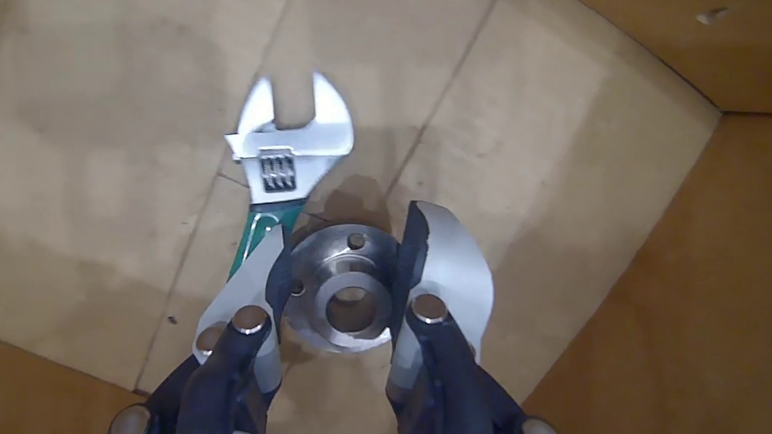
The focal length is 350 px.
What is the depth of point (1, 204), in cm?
12.7
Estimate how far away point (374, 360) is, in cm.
16.0
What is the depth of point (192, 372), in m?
0.077
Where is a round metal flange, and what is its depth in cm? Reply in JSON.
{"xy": [343, 269], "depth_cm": 12.3}
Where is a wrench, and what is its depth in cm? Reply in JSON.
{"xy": [285, 162], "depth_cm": 12.6}
